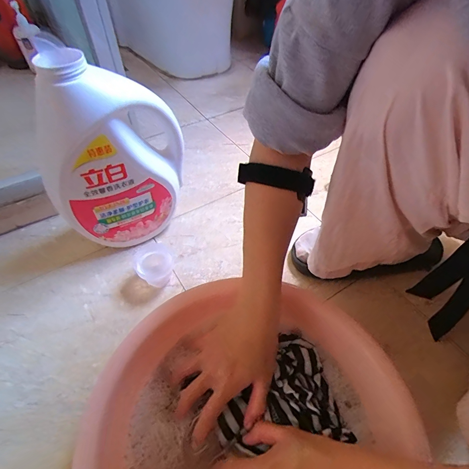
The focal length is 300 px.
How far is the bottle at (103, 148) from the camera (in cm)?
46.8
